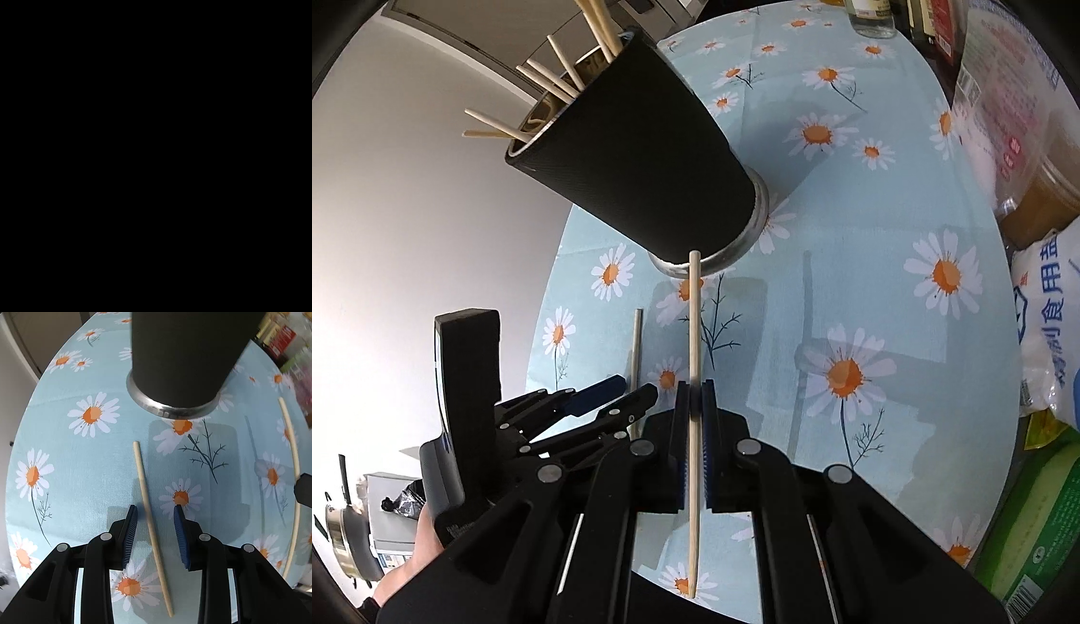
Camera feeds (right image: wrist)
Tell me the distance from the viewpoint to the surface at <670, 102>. About 11.7 centimetres
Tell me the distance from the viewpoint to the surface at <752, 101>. About 25.6 centimetres
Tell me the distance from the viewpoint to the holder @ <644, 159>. About 13.1 centimetres
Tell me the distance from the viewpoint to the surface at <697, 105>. About 13.7 centimetres
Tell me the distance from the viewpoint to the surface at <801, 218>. About 20.1 centimetres
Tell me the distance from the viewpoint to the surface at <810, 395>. About 17.1 centimetres
